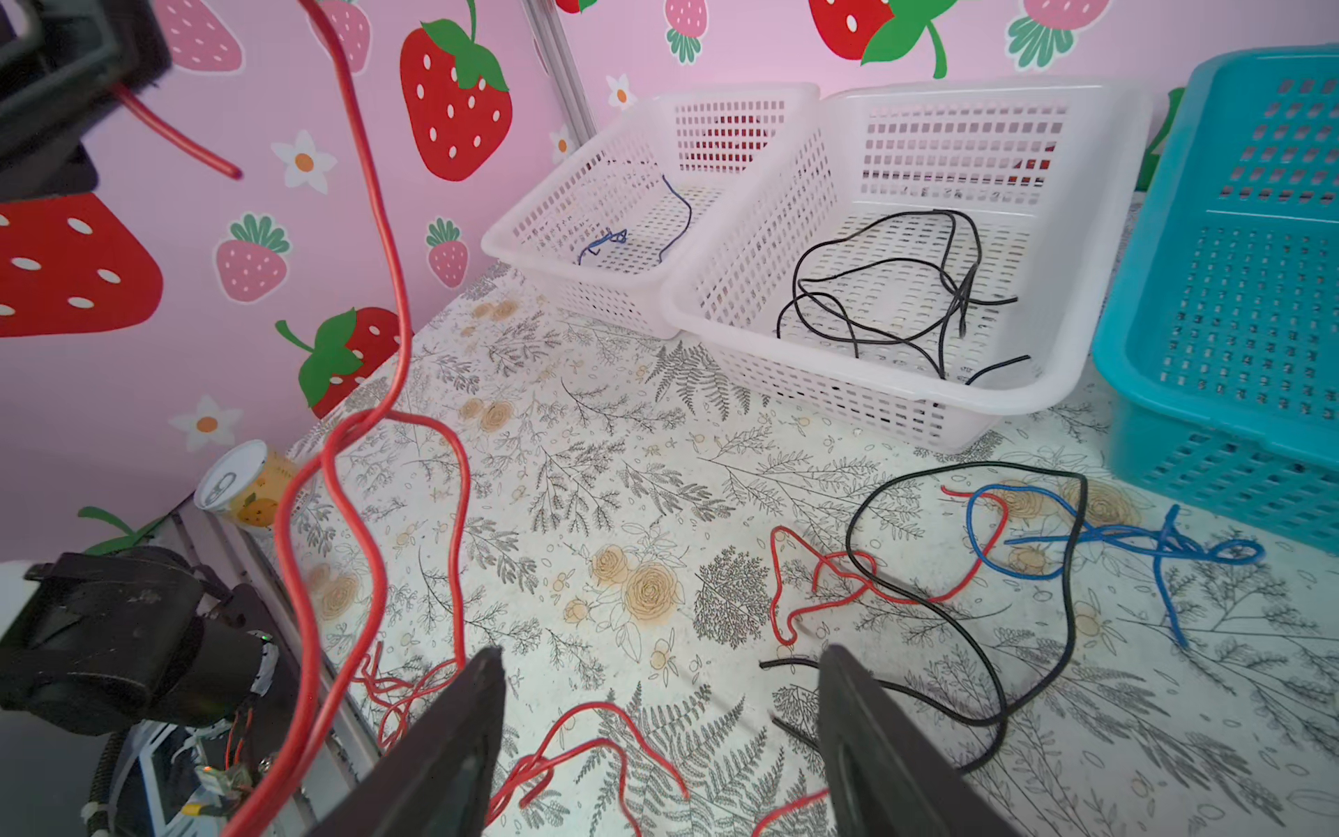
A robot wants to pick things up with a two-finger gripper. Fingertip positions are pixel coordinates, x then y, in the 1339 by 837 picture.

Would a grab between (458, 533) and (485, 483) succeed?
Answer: No

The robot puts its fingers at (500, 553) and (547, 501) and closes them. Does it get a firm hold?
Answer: No

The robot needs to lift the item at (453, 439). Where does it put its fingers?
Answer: [[448, 519], [497, 495]]

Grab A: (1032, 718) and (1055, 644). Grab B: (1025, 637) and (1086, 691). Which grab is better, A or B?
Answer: B

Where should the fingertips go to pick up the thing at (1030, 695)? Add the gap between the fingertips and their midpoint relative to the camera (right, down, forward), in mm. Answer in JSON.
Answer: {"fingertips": [[999, 657], [1093, 705]], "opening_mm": 40, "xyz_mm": [200, 132, 244]}

